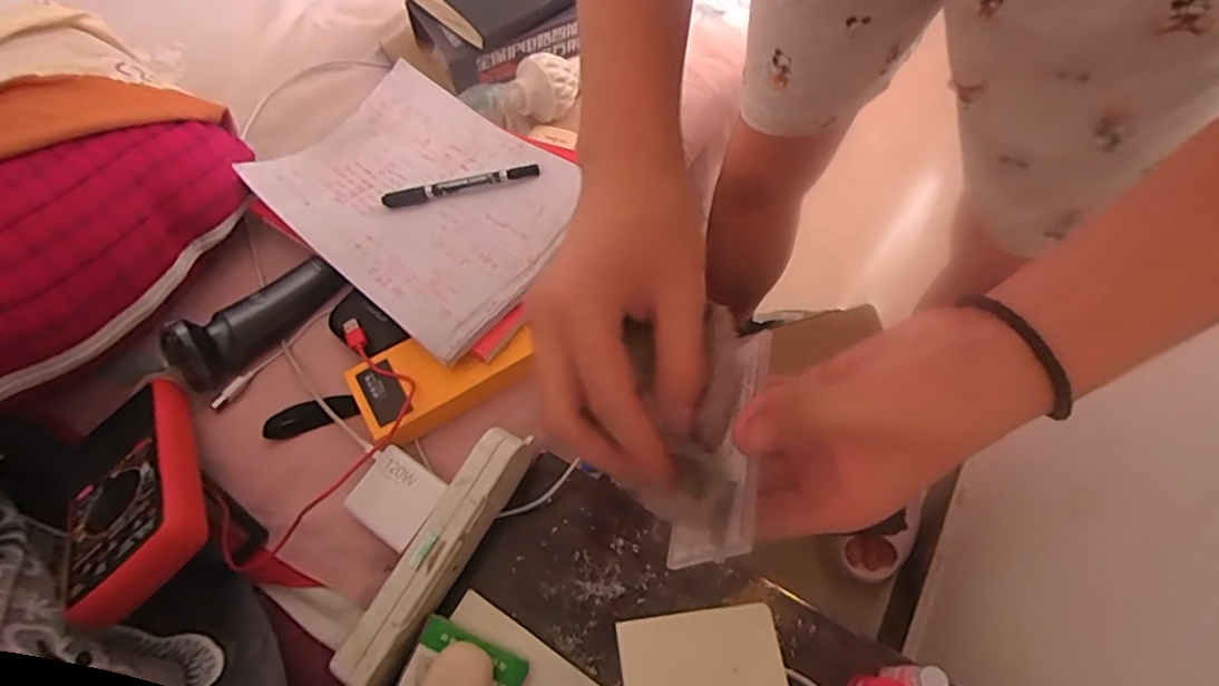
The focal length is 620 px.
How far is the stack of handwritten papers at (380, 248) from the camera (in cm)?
56.8
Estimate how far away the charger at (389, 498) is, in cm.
46.2
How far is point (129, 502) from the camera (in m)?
0.415
